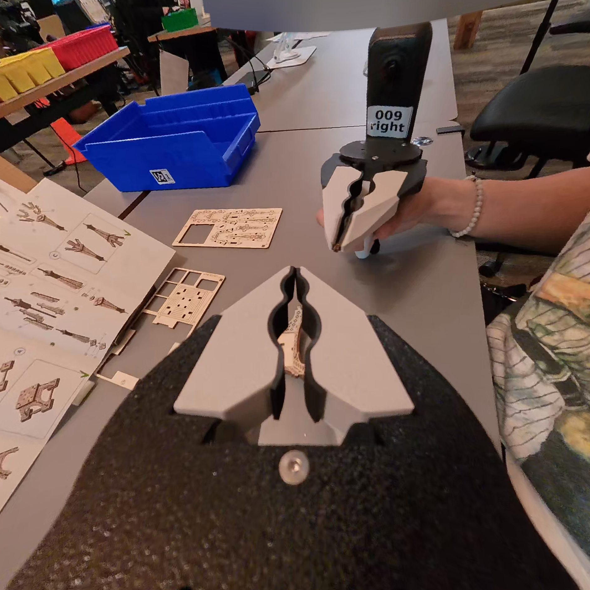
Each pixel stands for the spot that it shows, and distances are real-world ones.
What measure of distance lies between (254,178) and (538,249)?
0.453 meters

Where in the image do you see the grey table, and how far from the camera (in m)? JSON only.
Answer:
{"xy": [417, 303], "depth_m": 0.273}

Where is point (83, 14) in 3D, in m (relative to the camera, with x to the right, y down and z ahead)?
(-3.398, -4.513, 4.053)

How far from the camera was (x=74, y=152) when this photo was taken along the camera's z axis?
2.674 m

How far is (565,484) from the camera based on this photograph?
184 millimetres

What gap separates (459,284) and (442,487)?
0.282 meters

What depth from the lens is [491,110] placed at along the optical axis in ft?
2.956

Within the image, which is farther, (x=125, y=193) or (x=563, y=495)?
(x=125, y=193)

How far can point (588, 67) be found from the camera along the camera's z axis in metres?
0.947

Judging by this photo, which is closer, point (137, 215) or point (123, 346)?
point (123, 346)

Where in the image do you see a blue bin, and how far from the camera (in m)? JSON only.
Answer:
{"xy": [179, 148], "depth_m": 0.429}

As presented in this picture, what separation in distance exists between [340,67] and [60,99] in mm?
1654

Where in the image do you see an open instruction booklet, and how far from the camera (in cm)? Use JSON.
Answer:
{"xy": [62, 287], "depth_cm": 28.9}

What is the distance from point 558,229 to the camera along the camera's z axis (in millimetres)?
273

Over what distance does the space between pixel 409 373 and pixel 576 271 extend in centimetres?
24.0

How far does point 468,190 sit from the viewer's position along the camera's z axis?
28.2cm

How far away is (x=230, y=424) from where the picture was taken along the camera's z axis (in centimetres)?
6.1

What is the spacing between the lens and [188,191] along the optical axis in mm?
504

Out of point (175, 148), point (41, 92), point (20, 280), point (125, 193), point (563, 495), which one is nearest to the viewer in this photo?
point (563, 495)

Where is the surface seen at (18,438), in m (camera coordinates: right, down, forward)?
(-0.269, 0.139, 0.245)
